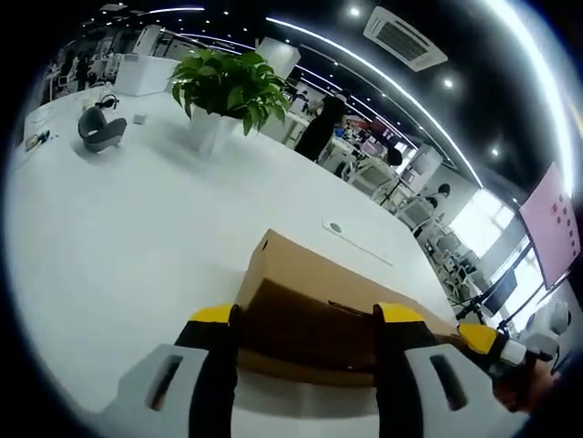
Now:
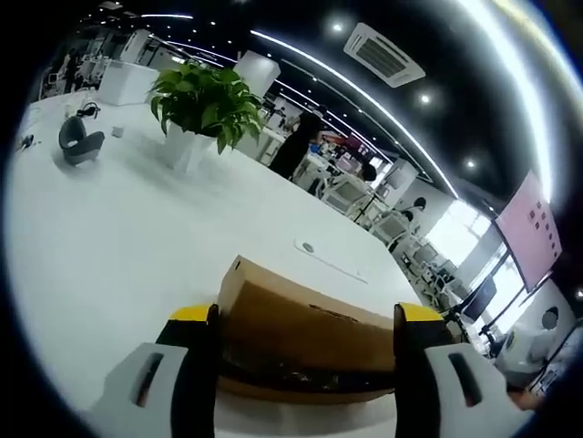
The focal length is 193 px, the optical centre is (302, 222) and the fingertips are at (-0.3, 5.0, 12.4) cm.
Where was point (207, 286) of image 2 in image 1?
[235, 262]
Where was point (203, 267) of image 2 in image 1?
[231, 244]
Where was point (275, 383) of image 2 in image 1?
[295, 362]
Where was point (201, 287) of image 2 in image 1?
[229, 264]
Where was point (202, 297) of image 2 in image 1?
[230, 273]
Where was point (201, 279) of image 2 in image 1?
[229, 256]
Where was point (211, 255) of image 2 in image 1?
[239, 233]
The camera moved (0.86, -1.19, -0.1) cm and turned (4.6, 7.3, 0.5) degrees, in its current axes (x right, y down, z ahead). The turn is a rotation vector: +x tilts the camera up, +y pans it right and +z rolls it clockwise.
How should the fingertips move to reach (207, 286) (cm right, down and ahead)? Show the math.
Match in image 1: (235, 262)
Lens distortion: too large to triangulate
Estimated depth ≈ 26.2 cm
Right of the camera ≈ -14.8 cm
Down from the camera ≈ 10.1 cm
From the fingertips = (right, down, depth) − fingertips = (-14.8, 10.1, 26.2) − (-0.3, 5.0, 12.4) = (-14.5, 5.1, 13.8) cm
Would the fingertips close on that exact spot? no
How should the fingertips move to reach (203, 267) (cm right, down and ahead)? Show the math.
Match in image 1: (231, 244)
Lens distortion: too large to triangulate
Estimated depth ≈ 28.6 cm
Right of the camera ≈ -16.5 cm
Down from the camera ≈ 7.6 cm
From the fingertips = (right, down, depth) − fingertips = (-16.5, 7.6, 28.6) − (-0.3, 5.0, 12.4) = (-16.2, 2.6, 16.2) cm
Would the fingertips close on that exact spot? no
